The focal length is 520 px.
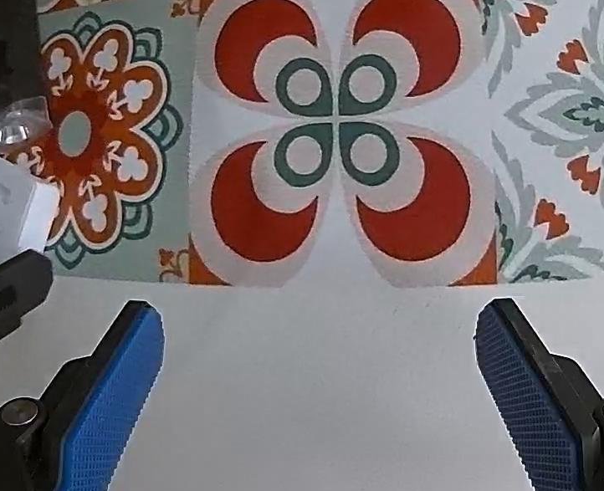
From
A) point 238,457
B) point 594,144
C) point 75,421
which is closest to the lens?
point 75,421

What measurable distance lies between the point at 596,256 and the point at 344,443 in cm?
9.3

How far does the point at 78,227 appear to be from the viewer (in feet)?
0.538

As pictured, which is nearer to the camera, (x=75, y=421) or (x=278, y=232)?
(x=75, y=421)

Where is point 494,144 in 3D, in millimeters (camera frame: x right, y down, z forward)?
(56, -28, 140)

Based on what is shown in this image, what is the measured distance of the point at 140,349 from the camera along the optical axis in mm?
108

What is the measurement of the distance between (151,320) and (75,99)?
0.312 ft

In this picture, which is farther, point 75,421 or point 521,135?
point 521,135

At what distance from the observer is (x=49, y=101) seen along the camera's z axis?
16.6cm

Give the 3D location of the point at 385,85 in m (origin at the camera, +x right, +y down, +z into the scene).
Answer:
(0.025, -0.047, 0.145)

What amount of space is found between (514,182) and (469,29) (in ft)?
0.159

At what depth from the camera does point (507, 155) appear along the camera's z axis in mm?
139

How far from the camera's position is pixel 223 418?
0.156m

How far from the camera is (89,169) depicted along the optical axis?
16.3 cm

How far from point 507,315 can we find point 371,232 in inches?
2.04

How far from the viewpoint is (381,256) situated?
14.6cm

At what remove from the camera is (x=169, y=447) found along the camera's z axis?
0.523 feet

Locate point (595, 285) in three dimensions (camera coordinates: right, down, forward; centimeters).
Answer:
(8.6, 1.4, 13.5)

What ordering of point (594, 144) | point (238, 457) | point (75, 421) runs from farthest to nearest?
1. point (238, 457)
2. point (594, 144)
3. point (75, 421)

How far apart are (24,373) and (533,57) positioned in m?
0.206

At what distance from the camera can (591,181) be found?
0.135m

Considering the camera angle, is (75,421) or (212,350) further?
(212,350)

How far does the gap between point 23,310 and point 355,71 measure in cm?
12.3
